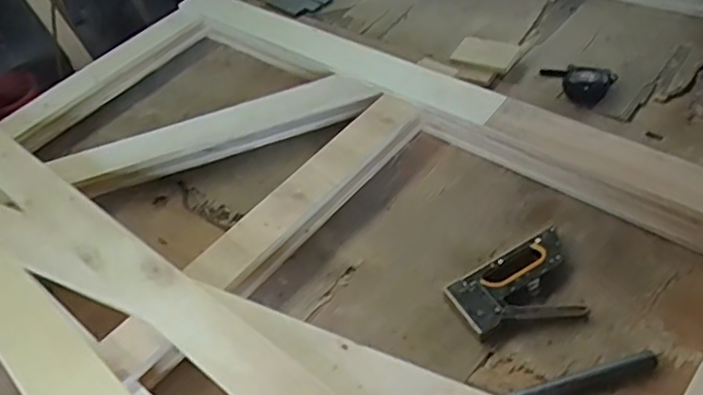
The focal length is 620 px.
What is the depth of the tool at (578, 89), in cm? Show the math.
Edges: (539, 70), (617, 79)
Actual span across the line of sight ≈ 13.1 cm
Span in pixels = sqrt((617 - 539)^2 + (79 - 70)^2) = 79 px
Depth = focal length * actual span / span in pixels = 620 * 13.1 / 79 = 102.8 cm
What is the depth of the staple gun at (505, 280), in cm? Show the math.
Edges: (444, 293), (561, 244)
Actual span across the line of sight ≈ 16.1 cm
Span in pixels = sqrt((561 - 444)^2 + (293 - 244)^2) = 127 px
Depth = focal length * actual span / span in pixels = 620 * 16.1 / 127 = 78.6 cm
